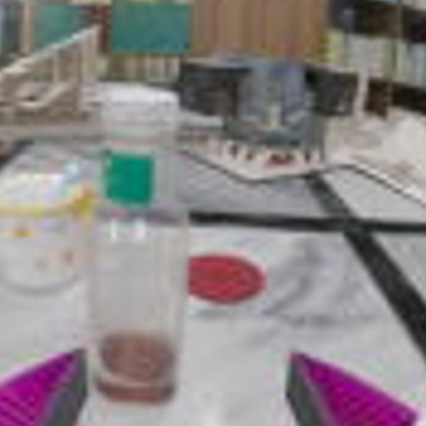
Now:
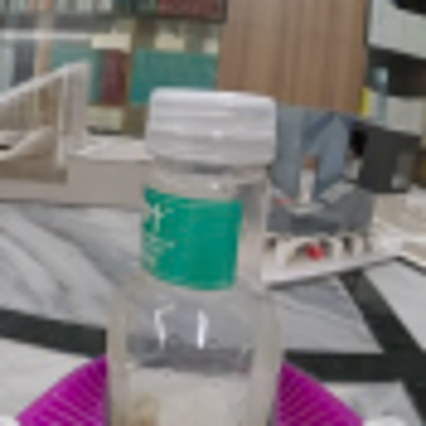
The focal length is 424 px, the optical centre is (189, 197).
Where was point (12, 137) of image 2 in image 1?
[37, 90]
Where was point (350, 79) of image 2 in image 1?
[316, 21]
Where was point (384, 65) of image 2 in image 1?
[349, 6]
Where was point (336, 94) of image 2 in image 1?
[302, 33]
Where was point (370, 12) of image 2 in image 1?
out of view
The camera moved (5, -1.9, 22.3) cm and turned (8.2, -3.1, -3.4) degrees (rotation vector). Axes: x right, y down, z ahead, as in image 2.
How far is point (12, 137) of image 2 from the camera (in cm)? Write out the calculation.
Same point in image 1: (37, 90)
Lens distortion: too large to triangulate
Estimated depth ≈ 82.0 cm
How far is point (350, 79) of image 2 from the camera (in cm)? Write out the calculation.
Same point in image 1: (316, 21)
Lens distortion: too large to triangulate
Estimated depth ≈ 201.0 cm
